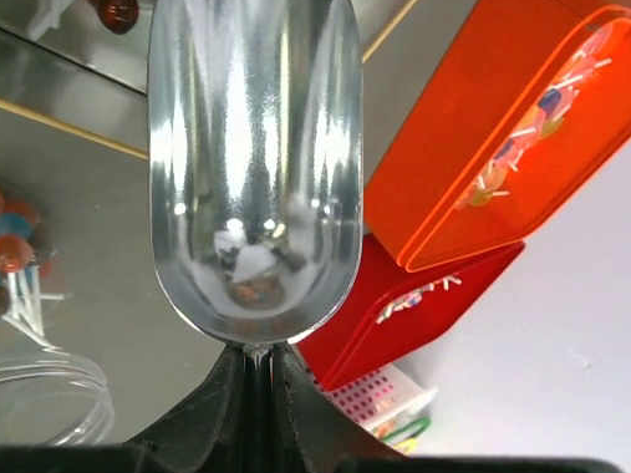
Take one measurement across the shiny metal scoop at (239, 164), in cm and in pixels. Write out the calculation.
Physical size ≈ 5.3 cm
Opposite edges: (151, 164), (360, 164)
Size in pixels = 360 − 151 = 209 px
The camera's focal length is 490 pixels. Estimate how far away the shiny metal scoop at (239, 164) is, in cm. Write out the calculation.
Depth = focal length × physical size ÷ size in pixels = 490 × 5.3 ÷ 209 = 12.4 cm
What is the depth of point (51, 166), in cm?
20.0
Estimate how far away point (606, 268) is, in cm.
47.6
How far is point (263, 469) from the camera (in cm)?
10.5
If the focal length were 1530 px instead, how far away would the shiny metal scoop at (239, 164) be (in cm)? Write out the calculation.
Depth = focal length × physical size ÷ size in pixels = 1530 × 5.3 ÷ 209 = 38.8 cm
